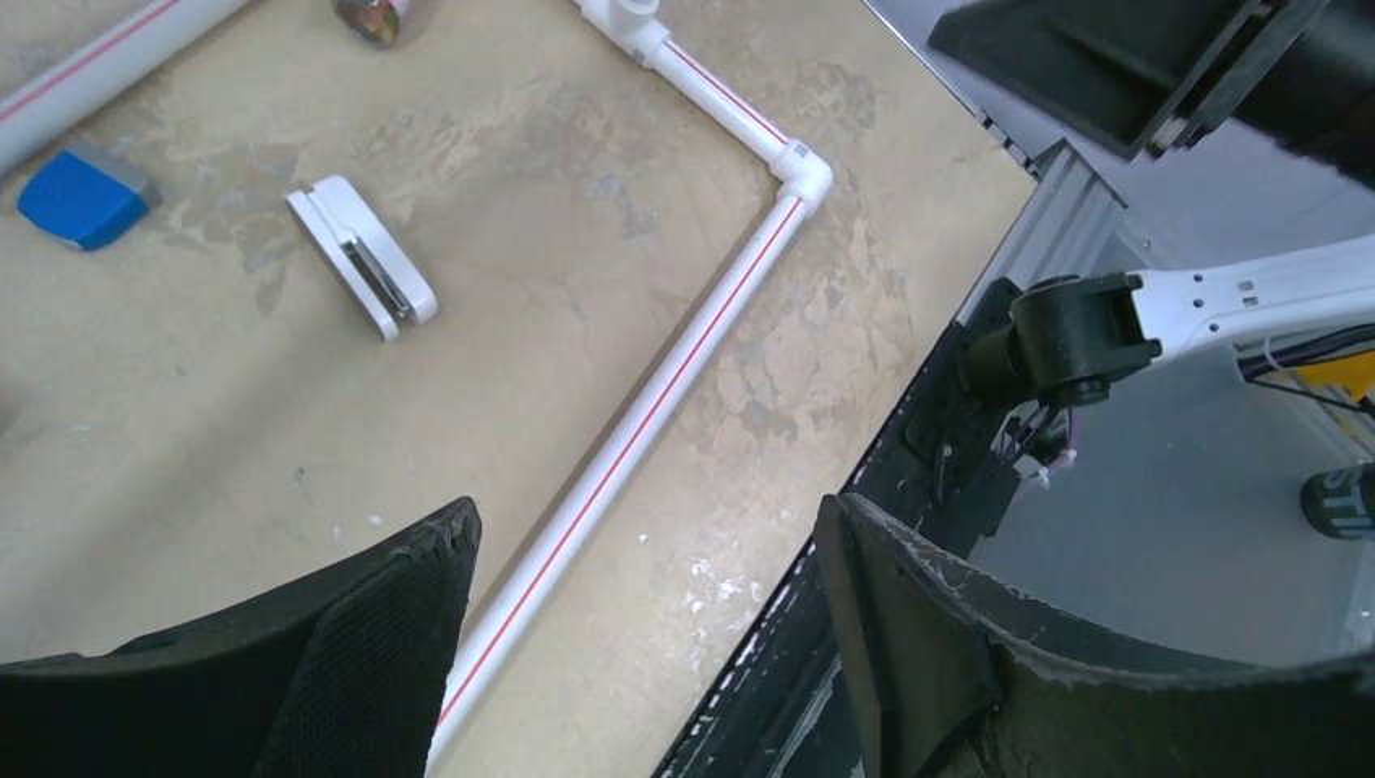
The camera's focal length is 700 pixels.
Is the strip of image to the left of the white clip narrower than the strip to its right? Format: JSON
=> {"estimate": "yes"}
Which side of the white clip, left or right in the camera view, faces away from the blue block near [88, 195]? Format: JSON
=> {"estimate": "right"}
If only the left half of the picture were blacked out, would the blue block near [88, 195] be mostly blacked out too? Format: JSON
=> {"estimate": "yes"}
